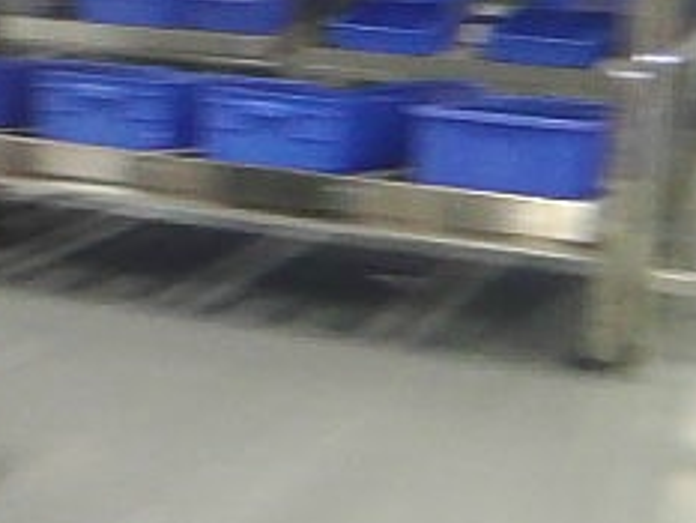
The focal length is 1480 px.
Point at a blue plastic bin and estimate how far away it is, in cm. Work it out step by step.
Pixel: (491, 141)
Edges: (415, 141), (609, 152)
Size in the image = √((609 − 415)² + (152 − 141)²) = 194 px
True size ≈ 36.5 cm
Distance = focal length × true size / size in the image = 1480 × 36.5 / 194 = 278.5 cm
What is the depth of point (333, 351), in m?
3.038
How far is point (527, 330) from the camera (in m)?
3.170
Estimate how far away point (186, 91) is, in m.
3.081
